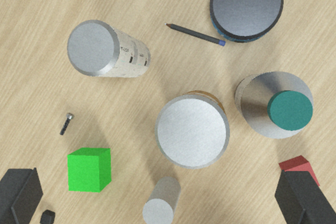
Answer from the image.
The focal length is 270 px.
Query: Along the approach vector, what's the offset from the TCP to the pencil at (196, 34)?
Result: 26.7 cm.
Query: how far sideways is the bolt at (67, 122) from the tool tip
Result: Left by 13.9 cm.
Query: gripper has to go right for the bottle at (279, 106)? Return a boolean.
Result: True
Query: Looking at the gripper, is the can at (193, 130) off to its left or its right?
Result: Right.
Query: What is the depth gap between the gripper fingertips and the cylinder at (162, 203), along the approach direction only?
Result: 12.8 cm.
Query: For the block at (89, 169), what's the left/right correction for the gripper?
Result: Left by 9.6 cm.
